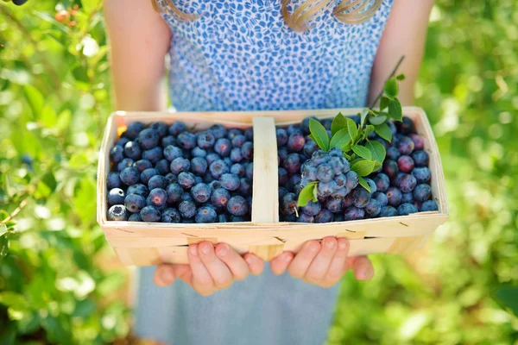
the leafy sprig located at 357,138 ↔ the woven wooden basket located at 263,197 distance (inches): 3.5
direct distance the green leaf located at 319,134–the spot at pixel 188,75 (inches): 6.5
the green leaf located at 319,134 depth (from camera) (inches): 19.8
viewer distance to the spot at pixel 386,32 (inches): 23.5
